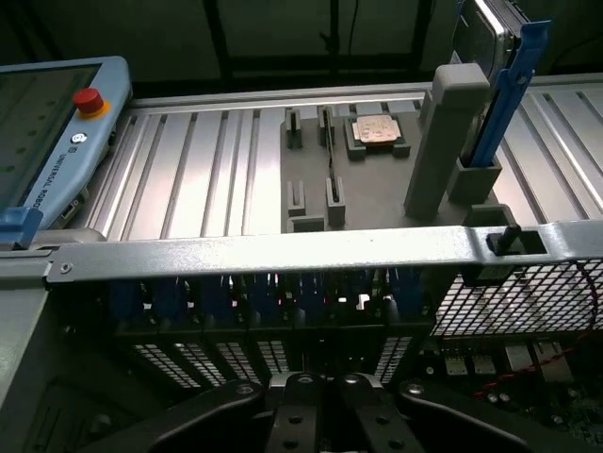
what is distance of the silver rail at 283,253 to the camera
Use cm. 13.5
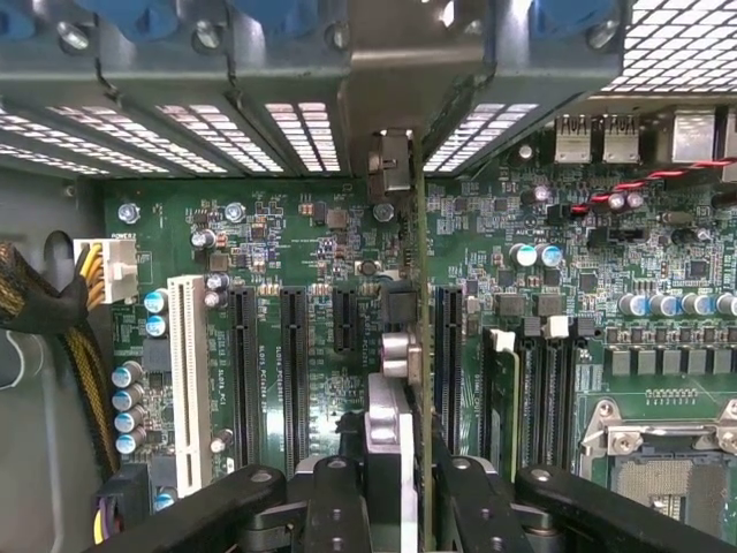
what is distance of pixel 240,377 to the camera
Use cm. 18.2
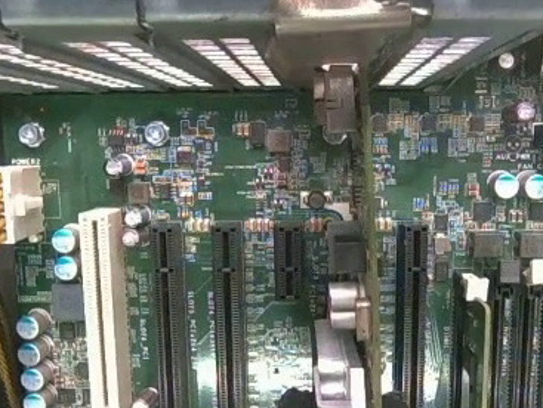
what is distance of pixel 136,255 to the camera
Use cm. 20.2
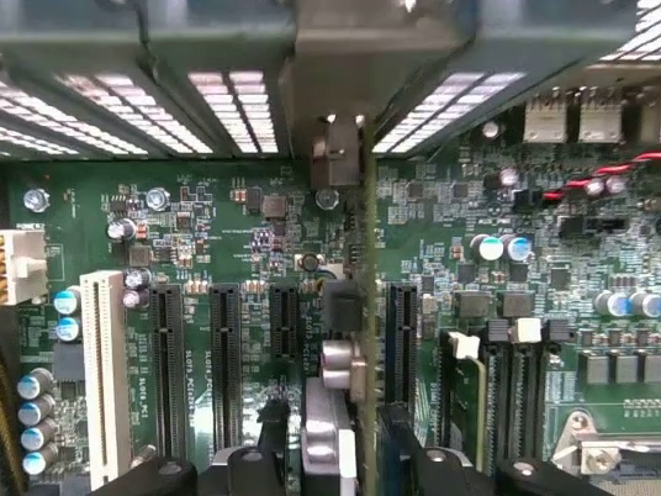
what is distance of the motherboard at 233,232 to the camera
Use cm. 16.9
